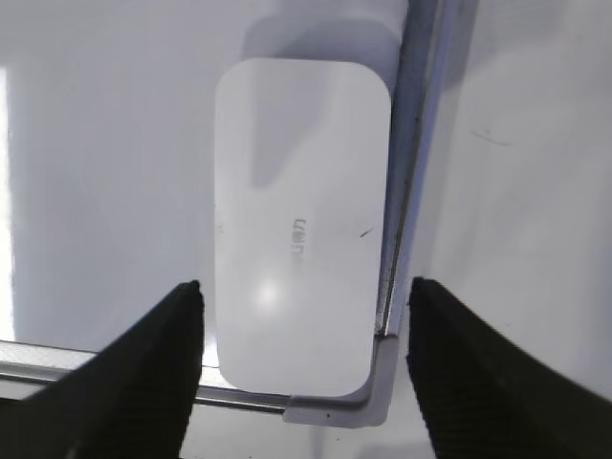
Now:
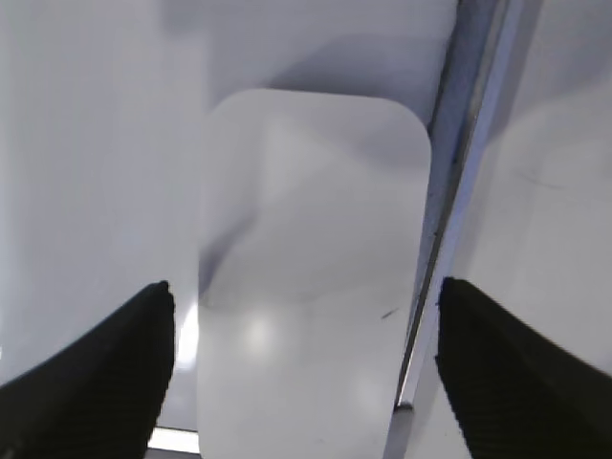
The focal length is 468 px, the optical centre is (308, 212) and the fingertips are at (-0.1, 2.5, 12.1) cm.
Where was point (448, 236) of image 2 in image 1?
[415, 186]
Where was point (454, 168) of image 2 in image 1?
[417, 126]
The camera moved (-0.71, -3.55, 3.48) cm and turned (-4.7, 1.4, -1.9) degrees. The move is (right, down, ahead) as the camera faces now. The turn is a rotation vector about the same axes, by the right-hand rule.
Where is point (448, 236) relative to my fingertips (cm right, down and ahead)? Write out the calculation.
Match in image 1: (415, 186)
Lens distortion: small
With the camera's turn undone = (415, 186) rotated by (4.7, -1.4, 1.9) degrees = (405, 151)
Disparity in y = 151 - 236 = -85 px
Pixels from centre = 151 - 212 = -61 px
Depth = (focal length · move down - pixels from centre · move ahead) / disparity = (468 · (-3.55) - (-61) · 3.48) / (-85) = (-1661.4 - (-212.28)) / (-85) = -1449.12 / (-85) = 17.0 cm
Right of the camera = (x - centre x) · depth / focal length = (448 - 308) · 17.0 / 468 = 5.1 cm
Down from the camera = (y - centre y) · depth / focal length = (236 - 212) · 17.0 / 468 = 0.9 cm
From the fingertips = (right, down, depth) - fingertips = (5.1, 0.9, 17.0) - (-0.1, 2.5, 12.1) = (5.2, -1.6, 4.9) cm
Between the fingers? no
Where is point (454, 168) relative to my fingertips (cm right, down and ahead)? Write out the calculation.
Match in image 1: (417, 126)
Lens distortion: small
With the camera's turn undone = (417, 126) rotated by (4.7, -1.4, 1.9) degrees = (410, 90)
Disparity in y = 90 - 168 = -78 px
Pixels from centre = 90 - 212 = -122 px
Depth = (focal length · move down - pixels from centre · move ahead) / disparity = (468 · (-3.55) - (-122) · 3.48) / (-78) = (-1661.4 - (-424.56)) / (-78) = -1236.84 / (-78) = 15.9 cm
Right of the camera = (x - centre x) · depth / focal length = (454 - 308) · 15.9 / 468 = 5.0 cm
Down from the camera = (y - centre y) · depth / focal length = (168 - 212) · 15.9 / 468 = -1.5 cm
From the fingertips = (right, down, depth) - fingertips = (5.0, -1.5, 15.9) - (-0.1, 2.5, 12.1) = (5.1, -4.0, 3.8) cm
Between the fingers? no
